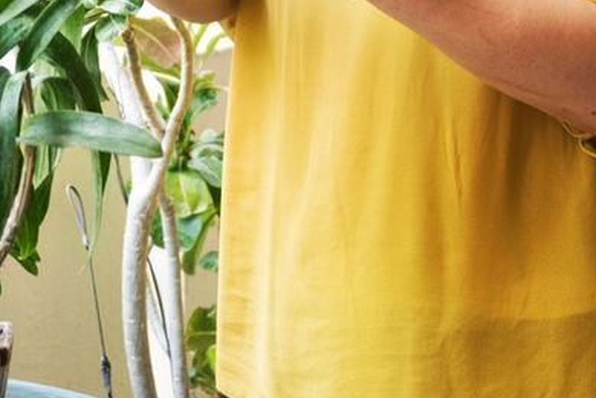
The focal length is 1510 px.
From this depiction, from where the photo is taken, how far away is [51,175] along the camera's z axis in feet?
3.96

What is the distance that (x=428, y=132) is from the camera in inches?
40.9

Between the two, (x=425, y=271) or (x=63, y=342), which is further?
(x=63, y=342)

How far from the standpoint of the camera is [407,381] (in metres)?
1.06

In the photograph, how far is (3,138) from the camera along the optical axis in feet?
3.33

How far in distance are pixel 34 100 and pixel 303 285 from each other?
0.92 ft

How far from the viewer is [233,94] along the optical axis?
3.96 feet

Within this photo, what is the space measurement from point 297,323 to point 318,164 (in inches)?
4.8

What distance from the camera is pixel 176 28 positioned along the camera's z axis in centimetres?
150

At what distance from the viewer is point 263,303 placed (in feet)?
3.87

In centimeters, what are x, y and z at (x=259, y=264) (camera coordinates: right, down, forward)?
(-3, 5, 120)

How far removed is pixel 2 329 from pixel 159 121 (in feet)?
1.53

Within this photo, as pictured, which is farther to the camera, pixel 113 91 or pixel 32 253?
pixel 113 91

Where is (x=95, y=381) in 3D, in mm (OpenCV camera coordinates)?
(-281, 253, 2086)

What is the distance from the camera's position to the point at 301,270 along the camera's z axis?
112 cm

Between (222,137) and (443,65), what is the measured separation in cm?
91

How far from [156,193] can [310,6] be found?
0.55 m

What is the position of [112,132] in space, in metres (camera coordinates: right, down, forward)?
(-0.13, -0.05, 1.06)

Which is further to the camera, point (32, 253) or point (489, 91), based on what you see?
point (32, 253)

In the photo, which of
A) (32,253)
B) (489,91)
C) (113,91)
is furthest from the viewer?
(113,91)

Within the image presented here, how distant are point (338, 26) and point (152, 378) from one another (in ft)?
2.47

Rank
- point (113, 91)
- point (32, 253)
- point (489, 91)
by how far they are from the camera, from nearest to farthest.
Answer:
1. point (489, 91)
2. point (32, 253)
3. point (113, 91)

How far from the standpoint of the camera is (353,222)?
3.53 feet
